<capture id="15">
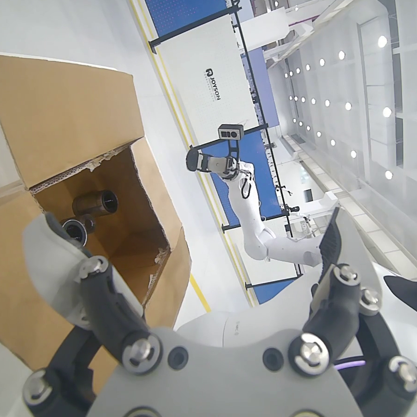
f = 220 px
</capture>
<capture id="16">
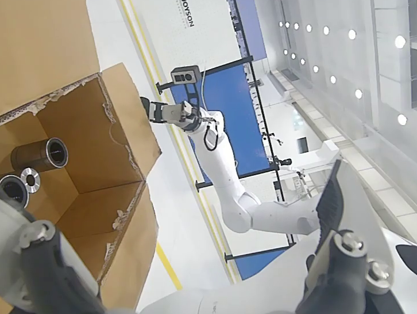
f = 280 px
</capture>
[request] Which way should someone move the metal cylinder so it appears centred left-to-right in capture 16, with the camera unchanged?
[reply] Right
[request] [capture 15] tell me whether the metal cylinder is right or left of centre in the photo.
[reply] Left
